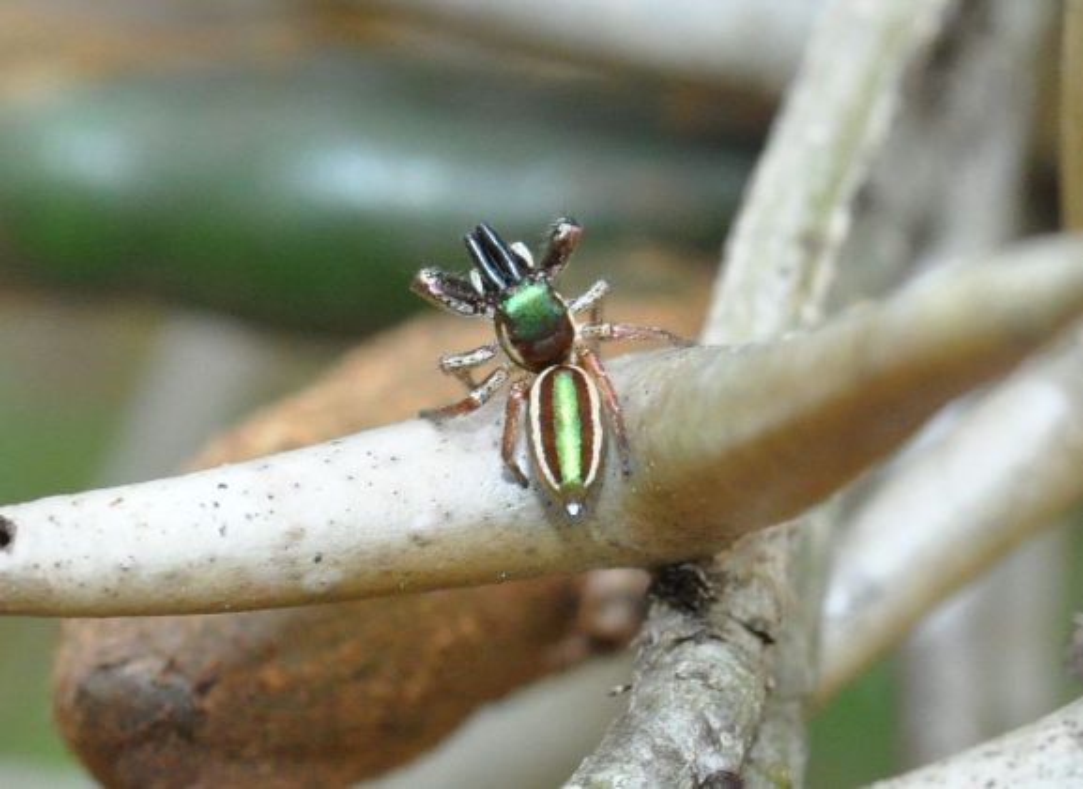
Which sits in front relative to the camera, the surface at (605,596) or the surface at (541,333)?
A: the surface at (541,333)
B: the surface at (605,596)
=> A: the surface at (541,333)
depth of the green spider at (539,357)
A: 3.9cm
B: 2.0cm
C: 7.8cm
=> C: 7.8cm
20cm — is the surface at (530,628) closer than that to the camera?
A: Yes
B: No
=> A: Yes
how far away is the surface at (541,333) from the surface at (216,504)
Use centimetres.
=> 1.4cm
From this vantage point, how far off is the surface at (216,504)?
A: 20.4cm
B: 6.9cm
C: 14.3cm
D: 9.9cm
=> B: 6.9cm
What is the direct line distance between the surface at (530,628) and the green spider at (539,357)?
A: 3.2cm
B: 2.2cm
=> B: 2.2cm
